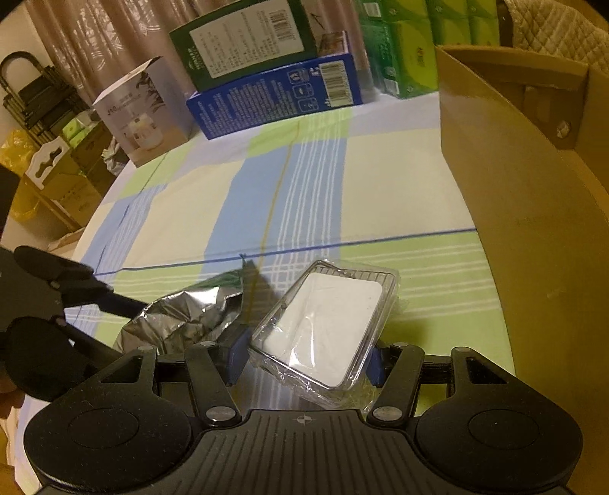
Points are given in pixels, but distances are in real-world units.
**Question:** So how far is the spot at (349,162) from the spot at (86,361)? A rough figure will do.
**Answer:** 31 centimeters

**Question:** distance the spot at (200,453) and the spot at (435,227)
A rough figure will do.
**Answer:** 24 centimeters

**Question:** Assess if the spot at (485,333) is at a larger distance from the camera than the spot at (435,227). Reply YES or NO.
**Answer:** NO

